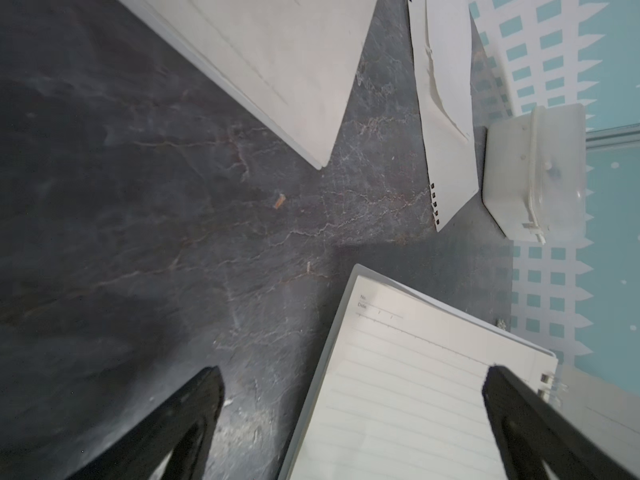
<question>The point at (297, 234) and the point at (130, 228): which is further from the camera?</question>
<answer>The point at (297, 234).</answer>
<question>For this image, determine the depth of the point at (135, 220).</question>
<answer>Approximately 10.1 cm.</answer>
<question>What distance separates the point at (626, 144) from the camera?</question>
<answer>Approximately 55.8 cm.</answer>
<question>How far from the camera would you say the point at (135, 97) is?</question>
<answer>Approximately 10.0 cm.</answer>
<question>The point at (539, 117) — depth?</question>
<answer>Approximately 37.0 cm.</answer>
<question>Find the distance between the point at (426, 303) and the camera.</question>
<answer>Approximately 16.1 cm.</answer>
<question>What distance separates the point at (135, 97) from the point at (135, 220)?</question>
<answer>Approximately 4.0 cm.</answer>
